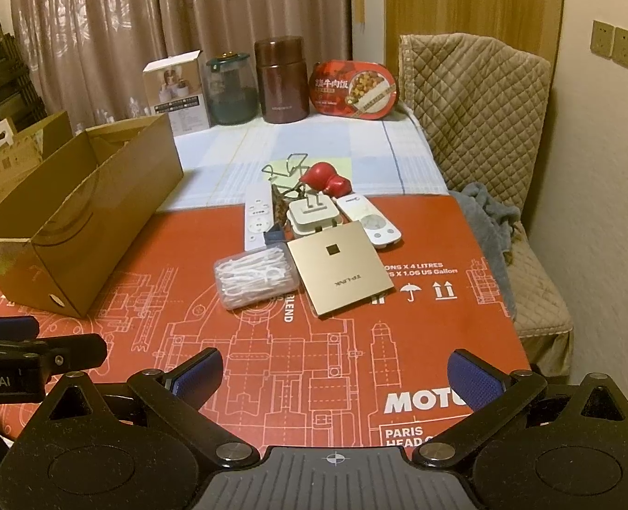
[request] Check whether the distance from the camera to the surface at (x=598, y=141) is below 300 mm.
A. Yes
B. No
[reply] B. No
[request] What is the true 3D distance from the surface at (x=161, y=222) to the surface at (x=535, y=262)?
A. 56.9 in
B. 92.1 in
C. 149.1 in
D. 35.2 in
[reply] D. 35.2 in
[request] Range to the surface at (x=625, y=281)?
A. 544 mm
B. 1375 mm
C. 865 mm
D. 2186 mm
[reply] A. 544 mm
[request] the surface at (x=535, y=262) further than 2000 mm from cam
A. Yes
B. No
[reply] B. No
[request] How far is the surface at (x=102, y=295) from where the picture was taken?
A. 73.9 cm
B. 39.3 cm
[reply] B. 39.3 cm
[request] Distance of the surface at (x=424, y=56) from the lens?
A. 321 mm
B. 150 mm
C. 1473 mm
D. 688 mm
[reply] D. 688 mm
